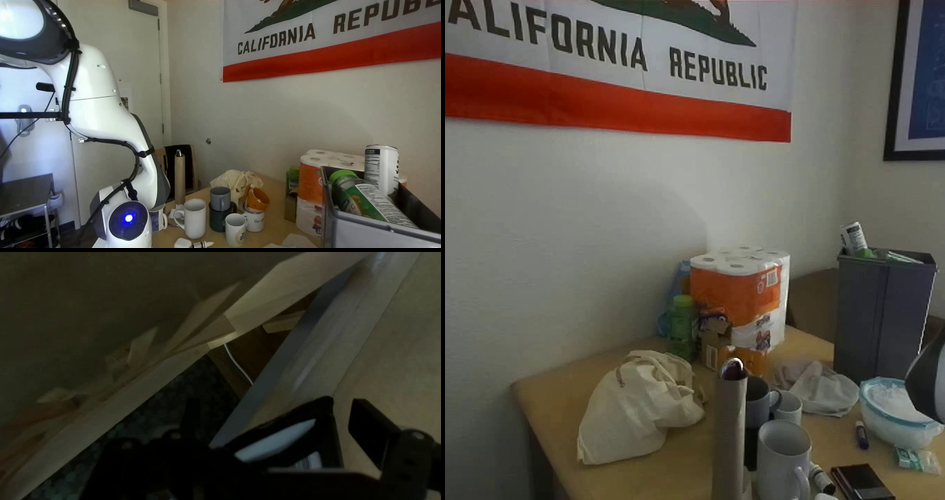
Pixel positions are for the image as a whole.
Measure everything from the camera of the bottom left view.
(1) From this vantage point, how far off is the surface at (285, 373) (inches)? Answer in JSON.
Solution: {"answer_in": 7.9}
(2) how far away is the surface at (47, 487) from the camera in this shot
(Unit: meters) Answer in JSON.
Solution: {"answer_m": 0.383}
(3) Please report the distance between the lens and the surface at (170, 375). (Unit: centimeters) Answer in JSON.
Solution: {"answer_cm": 49.3}
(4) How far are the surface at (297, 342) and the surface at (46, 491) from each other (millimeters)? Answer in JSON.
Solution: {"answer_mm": 386}
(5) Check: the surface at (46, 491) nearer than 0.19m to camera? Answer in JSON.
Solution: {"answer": false}
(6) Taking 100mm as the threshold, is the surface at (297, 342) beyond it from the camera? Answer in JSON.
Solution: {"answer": true}
